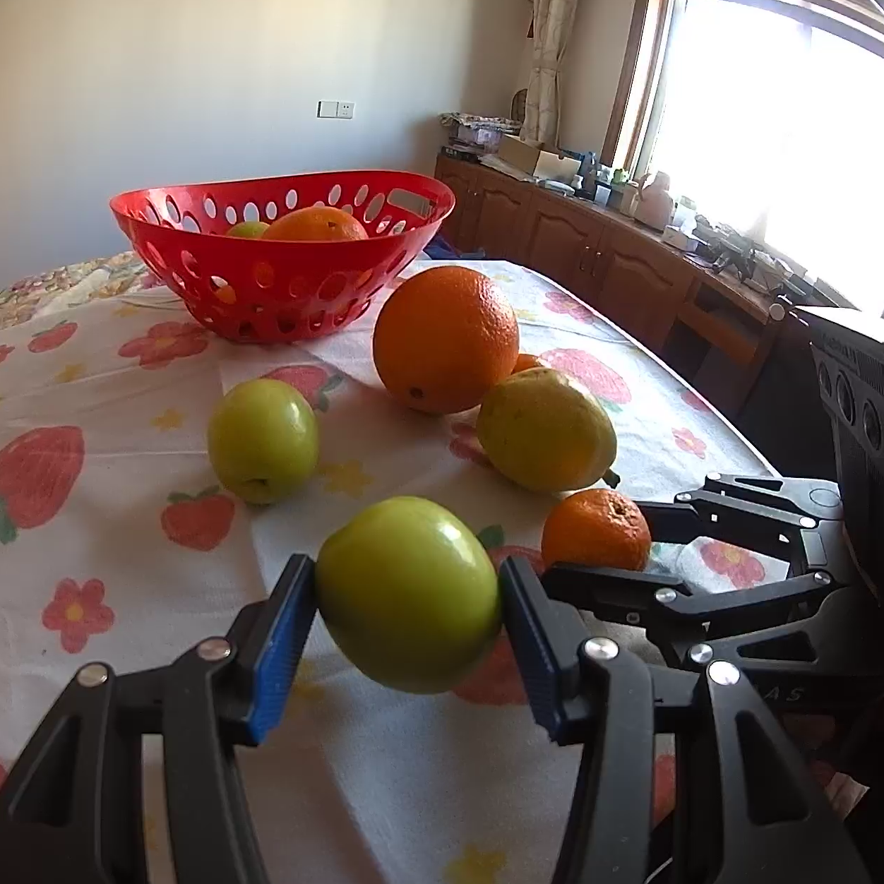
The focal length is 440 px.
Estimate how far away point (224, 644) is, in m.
0.08
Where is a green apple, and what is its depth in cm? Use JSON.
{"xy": [409, 596], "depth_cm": 9.5}
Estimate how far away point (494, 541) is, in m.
0.19
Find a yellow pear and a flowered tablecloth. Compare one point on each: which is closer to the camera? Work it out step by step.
Yellow pear: pixel (546, 431), depth: about 17.9 cm
Flowered tablecloth: pixel (63, 551), depth: about 14.4 cm
Compare the depths: 14.4 < 17.9
Closer: flowered tablecloth
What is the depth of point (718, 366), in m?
1.32
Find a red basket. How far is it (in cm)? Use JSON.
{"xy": [282, 258], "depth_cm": 19.4}
